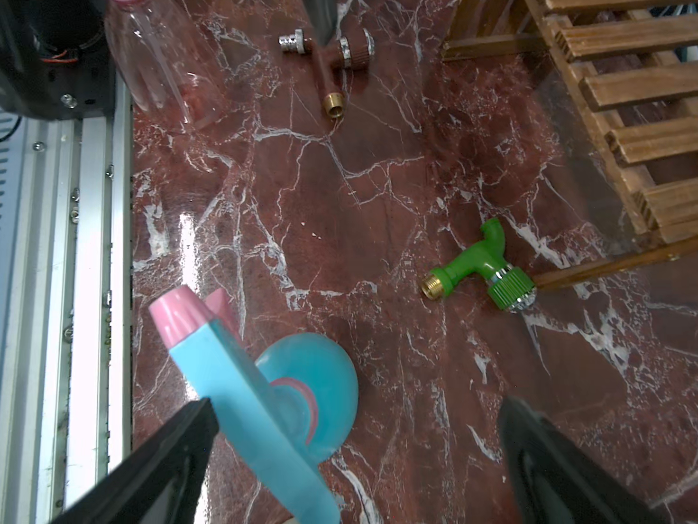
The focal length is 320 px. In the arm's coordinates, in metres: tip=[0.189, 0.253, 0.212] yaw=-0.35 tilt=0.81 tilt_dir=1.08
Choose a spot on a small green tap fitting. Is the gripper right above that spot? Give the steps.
Small green tap fitting: pixel (512, 291)
Spot straight below the gripper: (328, 382)
Gap right in the picture ≈ 0.168 m
Gap up in the picture ≈ 0.069 m
Picture right, in the arm's axes = (cos(yaw), sin(yaw)) = (cos(-0.35), sin(-0.35)) = (0.939, -0.343)
Picture up, in the arm's axes = (-sin(yaw), cos(yaw)) = (0.343, 0.939)
Move = gap right × picture right + gap up × picture up = 0.168 × (0.939, -0.343) + 0.069 × (0.343, 0.939) = (0.181, 0.007) m
New position = tip + move = (0.189, 0.253) + (0.181, 0.007) = (0.370, 0.260) m
Length of the move = √(0.181² + 0.007²) = 0.181 m
Lined up (within 0.02 m)? 0.181 ≥ 0.02, so no
